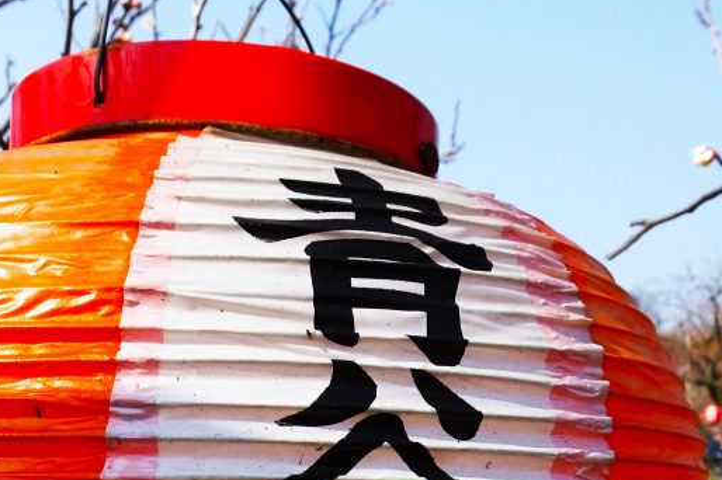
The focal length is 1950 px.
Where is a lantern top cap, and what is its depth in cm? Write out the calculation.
Pixel: (226, 98)
Edges: (17, 87), (431, 114)
Size in the image = sqrt((431 - 17)**2 + (114 - 87)**2) = 415 px
Physical size ~ 12.5 cm
Depth = focal length * physical size / size in the image = 1950 * 12.5 / 415 = 58.7 cm
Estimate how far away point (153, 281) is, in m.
0.518
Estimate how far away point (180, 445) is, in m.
0.506
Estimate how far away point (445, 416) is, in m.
0.526
